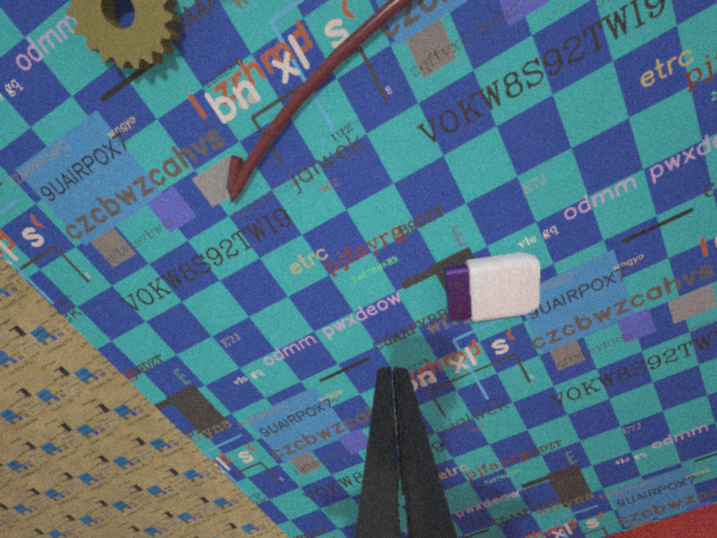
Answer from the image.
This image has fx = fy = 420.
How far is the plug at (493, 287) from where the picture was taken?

20.2cm

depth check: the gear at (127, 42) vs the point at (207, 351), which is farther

the point at (207, 351)

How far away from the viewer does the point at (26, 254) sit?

21.0cm

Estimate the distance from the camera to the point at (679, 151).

18.6cm

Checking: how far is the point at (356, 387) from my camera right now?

24.6cm

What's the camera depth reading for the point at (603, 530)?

30.1cm

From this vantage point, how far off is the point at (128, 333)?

23.0cm

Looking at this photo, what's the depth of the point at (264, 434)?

26.2cm

